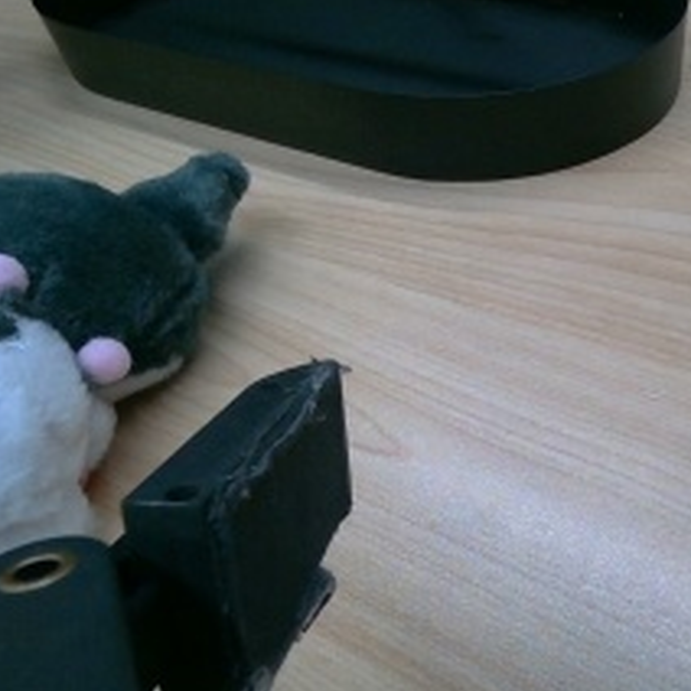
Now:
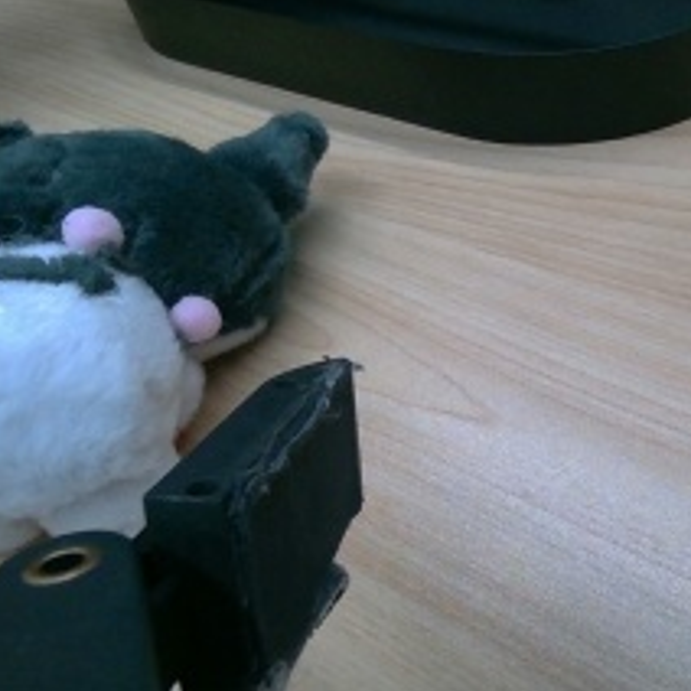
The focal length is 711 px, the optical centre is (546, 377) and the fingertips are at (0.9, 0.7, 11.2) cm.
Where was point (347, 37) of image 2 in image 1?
[270, 77]
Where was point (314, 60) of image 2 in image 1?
[239, 98]
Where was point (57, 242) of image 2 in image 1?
out of view
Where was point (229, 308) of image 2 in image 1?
[140, 349]
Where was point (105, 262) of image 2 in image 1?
[7, 307]
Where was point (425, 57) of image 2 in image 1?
[345, 97]
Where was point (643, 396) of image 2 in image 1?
[546, 426]
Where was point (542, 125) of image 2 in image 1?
[466, 162]
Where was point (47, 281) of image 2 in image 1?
out of view
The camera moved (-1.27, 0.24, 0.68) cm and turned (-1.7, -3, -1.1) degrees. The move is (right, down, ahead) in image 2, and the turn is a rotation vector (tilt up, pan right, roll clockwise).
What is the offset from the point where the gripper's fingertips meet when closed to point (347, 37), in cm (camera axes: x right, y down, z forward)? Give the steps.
Same point in image 1: (270, 77)
Lens distortion: small
Corrected for the turn = (270, 77) rotated by (1.7, 3, 1.1) degrees = (315, 53)
Shift in x = 315 - 347 = -32 px
Pixels from centre = 315 - 546 = -231 px
Depth = (focal length · move right - pixels from centre · move ahead) / shift = (711 · (-1.27) - (-231) · 0.68) / (-32) = (-902.97 - (-157.08)) / (-32) = -745.89 / (-32) = 23.3 cm
Right of the camera = (x - centre x) · depth / focal length = (347 - 546) · 23.3 / 711 = -6.5 cm
Down from the camera = (y - centre y) · depth / focal length = (37 - 377) · 23.3 / 711 = -11.1 cm
From the fingertips = (right, down, depth) - fingertips = (-6.5, -11.1, 23.3) - (0.9, 0.7, 11.2) = (-7.4, -11.8, 12.1) cm
Is that point where the fingertips would close? no
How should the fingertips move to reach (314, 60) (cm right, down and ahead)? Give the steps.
Same point in image 1: (239, 98)
Lens distortion: small
Corrected for the turn = (239, 98) rotated by (1.7, 3, 1.1) degrees = (284, 74)
Shift in x = 284 - 314 = -30 px
Pixels from centre = 284 - 546 = -262 px
Depth = (focal length · move right - pixels from centre · move ahead) / shift = (711 · (-1.27) - (-262) · 0.68) / (-30) = (-902.97 - (-178.16)) / (-30) = -724.81 / (-30) = 24.2 cm
Right of the camera ≈ -8.0 cm
Down from the camera ≈ -10.9 cm
From the fingertips = (right, down, depth) - fingertips = (-8.0, -10.9, 24.2) - (0.9, 0.7, 11.2) = (-8.9, -11.6, 13.0) cm
Is that point where the fingertips would close? no
